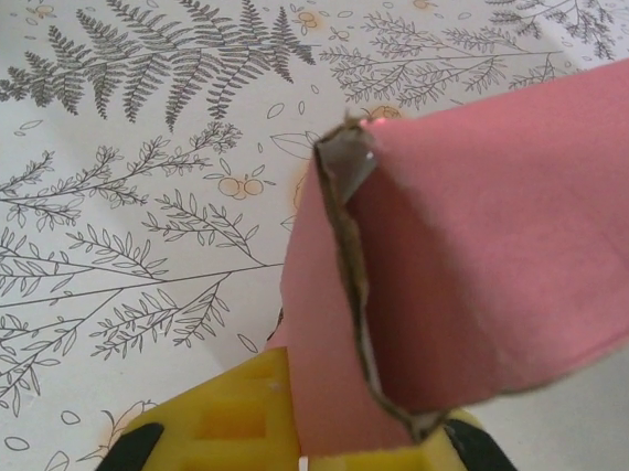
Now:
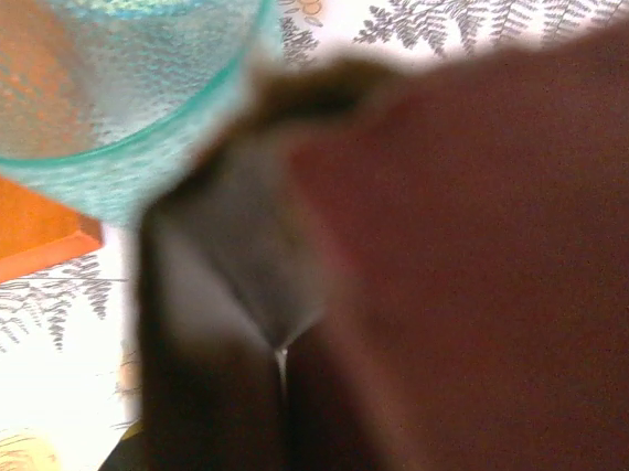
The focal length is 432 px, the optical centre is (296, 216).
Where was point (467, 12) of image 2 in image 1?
[105, 75]
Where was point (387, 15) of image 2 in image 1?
[26, 76]
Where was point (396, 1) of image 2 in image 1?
[38, 64]
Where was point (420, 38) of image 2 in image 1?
[55, 97]
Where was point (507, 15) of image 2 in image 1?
[141, 79]
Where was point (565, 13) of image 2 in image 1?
[191, 78]
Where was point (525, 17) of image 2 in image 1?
[157, 80]
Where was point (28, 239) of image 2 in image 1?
out of view
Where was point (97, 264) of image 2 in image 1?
out of view
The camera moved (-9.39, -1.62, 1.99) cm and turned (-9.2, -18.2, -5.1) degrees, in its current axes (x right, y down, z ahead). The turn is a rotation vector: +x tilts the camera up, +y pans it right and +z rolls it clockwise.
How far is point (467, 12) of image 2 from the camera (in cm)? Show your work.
In image 1: (105, 75)
Lens distortion: small
Without the rotation = (105, 75) rotated by (9.2, 18.2, 5.1) degrees = (262, -2)
Parallax in x = 262 − 467 = -205 px
Pixels from centre = 262 − 296 = -34 px
Depth = (focal length × move right − pixels from centre × move ahead) / parallax = (432 × (-9.39) − (-34) × 1.99) / (-205) = (-4056.48 − (-67.66)) / (-205) = -3988.82 / (-205) = 19.5 cm
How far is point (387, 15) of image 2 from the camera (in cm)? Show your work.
In image 1: (26, 76)
Lens distortion: small
Without the rotation = (26, 76) rotated by (9.2, 18.2, 5.1) degrees = (194, 2)
Parallax in x = 194 − 387 = -193 px
Pixels from centre = 194 − 296 = -102 px
Depth = (focal length × move right − pixels from centre × move ahead) / parallax = (432 × (-9.39) − (-102) × 1.99) / (-193) = (-4056.48 − (-202.98)) / (-193) = -3853.5 / (-193) = 20.0 cm
